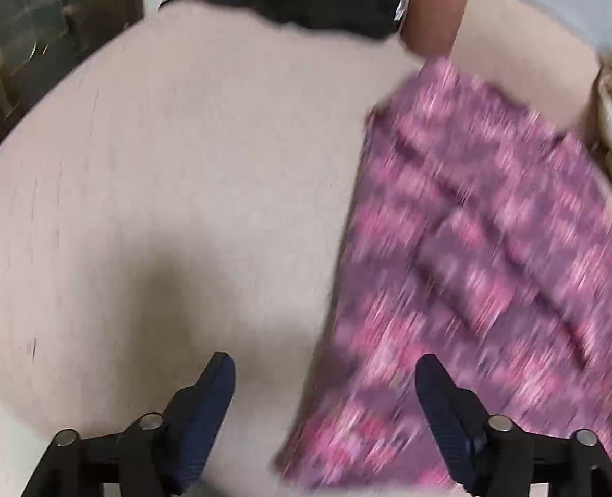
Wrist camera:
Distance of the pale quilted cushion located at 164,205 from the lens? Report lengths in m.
0.261
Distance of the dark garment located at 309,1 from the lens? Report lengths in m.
0.451
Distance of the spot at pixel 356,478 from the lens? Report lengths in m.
0.175
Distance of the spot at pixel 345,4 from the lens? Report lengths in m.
0.460
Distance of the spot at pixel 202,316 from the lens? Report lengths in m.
0.220
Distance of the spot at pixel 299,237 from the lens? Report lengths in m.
0.263
